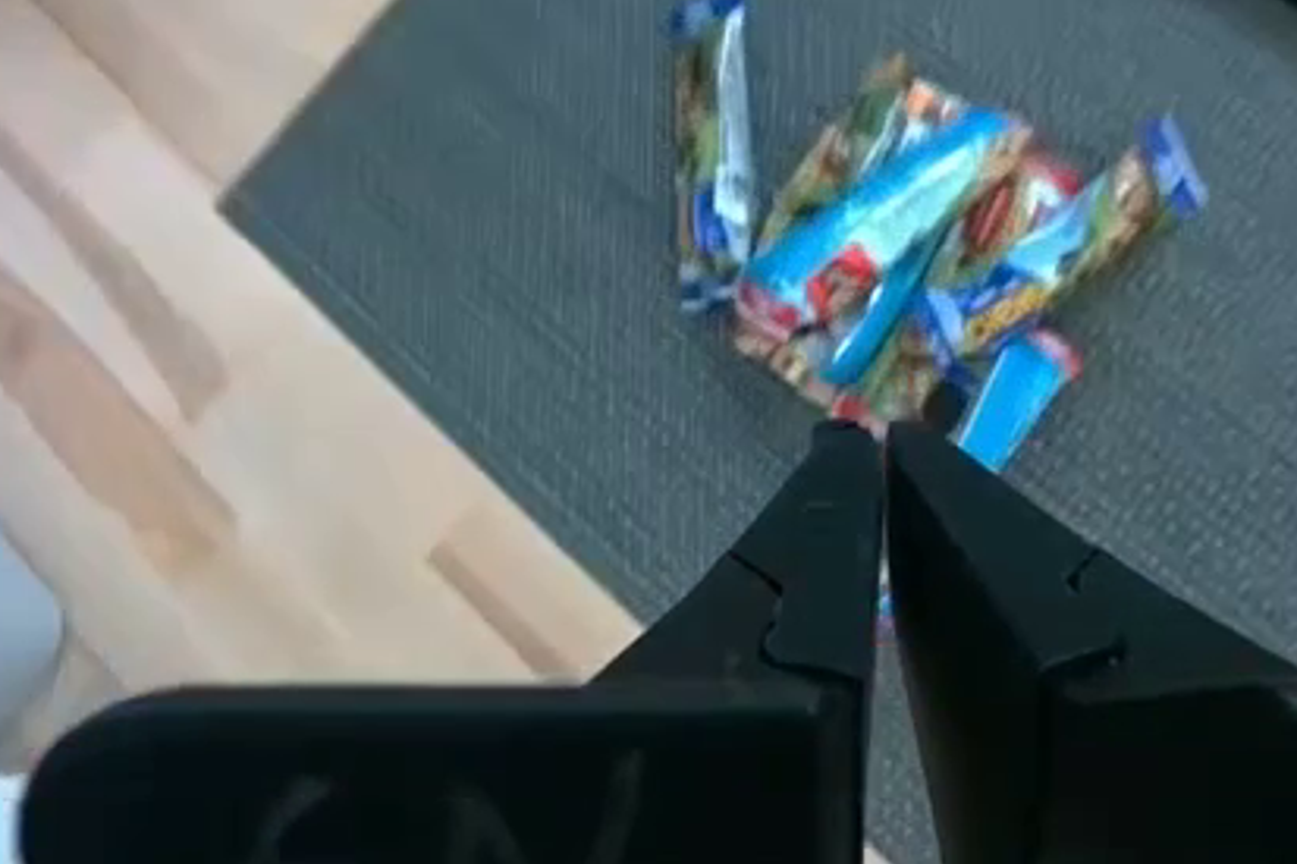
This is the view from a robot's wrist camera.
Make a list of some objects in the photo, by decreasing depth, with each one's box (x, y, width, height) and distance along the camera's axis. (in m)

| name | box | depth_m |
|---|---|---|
| blue snack bar wrapper | [820, 229, 128, 161] | 0.388 |
| blue snack bar wrapper | [914, 116, 295, 252] | 0.383 |
| blue snack bar wrapper | [738, 110, 289, 232] | 0.373 |
| blue snack bar wrapper | [955, 330, 125, 141] | 0.371 |

